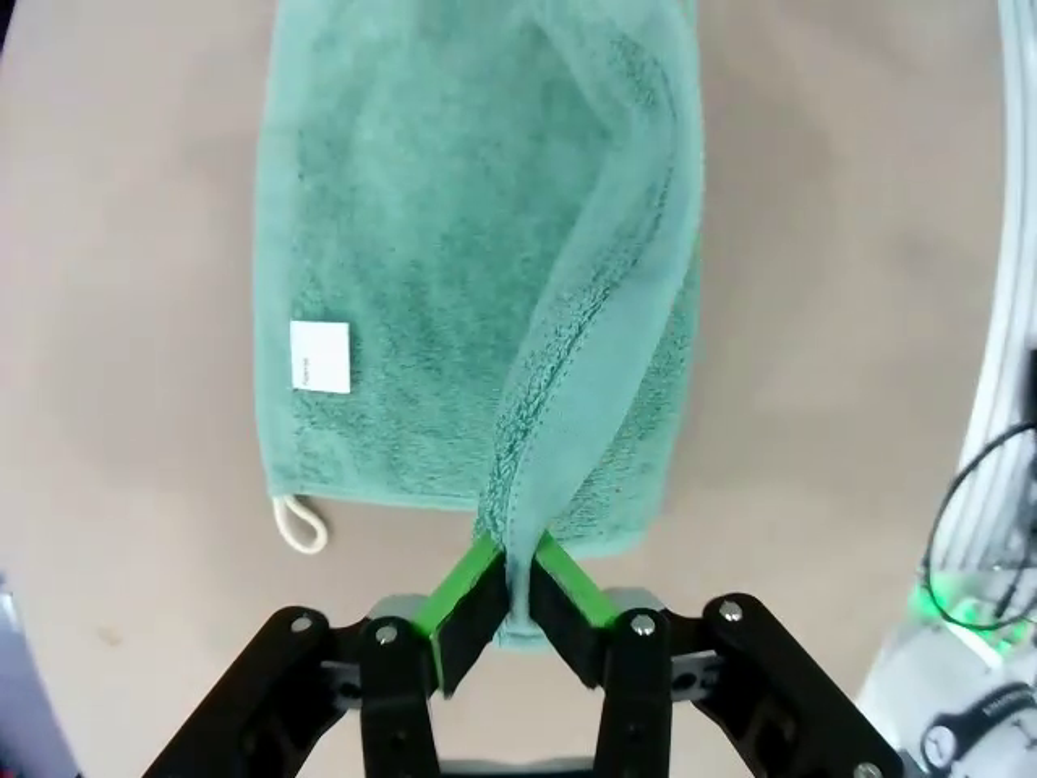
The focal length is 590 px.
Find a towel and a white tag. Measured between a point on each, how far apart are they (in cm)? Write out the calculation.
Towel: at (480, 166), depth ≈ 23.5 cm
White tag: at (318, 341), depth ≈ 25.4 cm
Gap across the image ≈ 10.3 cm
Depth gap = 25.4 − 23.5 = 1.9 cm
Total distance = √(gap across the image² + depth gap²) = √(10.3² + 1.9²) = 10.5 cm
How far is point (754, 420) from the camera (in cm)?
26.2
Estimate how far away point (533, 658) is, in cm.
29.7
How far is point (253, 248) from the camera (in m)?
0.245
